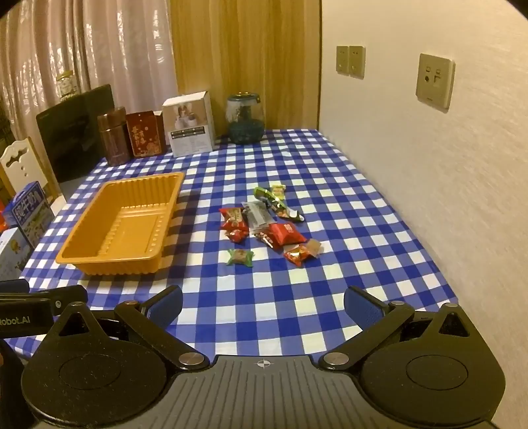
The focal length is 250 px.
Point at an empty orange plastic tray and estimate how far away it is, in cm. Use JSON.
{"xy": [109, 261], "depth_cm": 32.5}
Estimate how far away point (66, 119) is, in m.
0.73
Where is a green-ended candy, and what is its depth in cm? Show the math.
Pixel: (240, 257)
Opposite edges: (230, 256), (252, 258)
Size in pixels = √((252 − 230)² + (258 − 256)²) = 22 px
True size ≈ 3.6 cm
Distance from the camera = focal length × true size ÷ size in pixels = 250 × 3.6 ÷ 22 = 40.9 cm
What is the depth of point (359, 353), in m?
0.06
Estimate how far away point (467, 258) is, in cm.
28.5
